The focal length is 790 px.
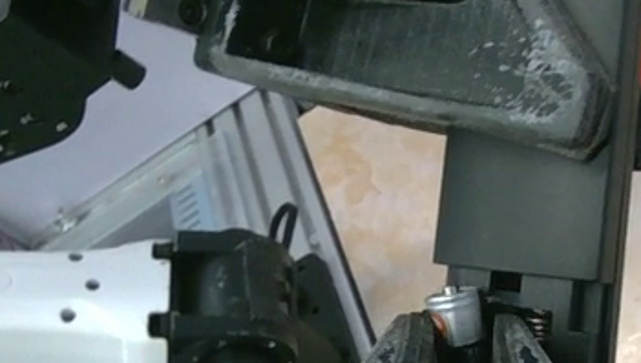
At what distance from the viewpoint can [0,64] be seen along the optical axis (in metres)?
0.266

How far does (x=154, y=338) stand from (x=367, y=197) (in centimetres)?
23.2

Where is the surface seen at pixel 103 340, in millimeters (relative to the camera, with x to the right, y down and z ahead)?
(-104, 79, 414)

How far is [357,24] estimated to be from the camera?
16.0 centimetres

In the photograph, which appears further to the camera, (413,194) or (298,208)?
(298,208)

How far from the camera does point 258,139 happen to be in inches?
27.89

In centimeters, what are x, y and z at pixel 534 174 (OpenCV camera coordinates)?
(3.8, -0.1, 13.7)

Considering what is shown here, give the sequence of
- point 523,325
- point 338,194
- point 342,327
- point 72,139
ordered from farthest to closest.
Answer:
point 72,139 → point 338,194 → point 342,327 → point 523,325

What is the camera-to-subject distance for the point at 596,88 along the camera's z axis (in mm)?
122

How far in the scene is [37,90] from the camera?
276 mm

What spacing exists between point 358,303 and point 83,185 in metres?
0.339

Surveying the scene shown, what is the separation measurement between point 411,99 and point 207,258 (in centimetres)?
31.2

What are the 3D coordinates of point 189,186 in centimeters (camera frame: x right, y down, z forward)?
(-11.0, 0.6, 72.5)

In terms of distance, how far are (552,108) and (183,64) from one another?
0.618 m

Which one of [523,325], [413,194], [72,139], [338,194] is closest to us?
[523,325]

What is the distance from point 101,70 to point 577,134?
0.189 m

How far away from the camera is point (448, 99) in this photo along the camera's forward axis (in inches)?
5.52

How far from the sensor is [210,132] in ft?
2.464

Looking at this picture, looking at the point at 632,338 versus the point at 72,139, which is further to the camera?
the point at 72,139

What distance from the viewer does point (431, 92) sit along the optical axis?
0.472 feet

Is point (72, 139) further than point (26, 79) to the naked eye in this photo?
Yes

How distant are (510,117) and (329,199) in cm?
49.6

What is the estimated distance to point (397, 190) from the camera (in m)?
0.592
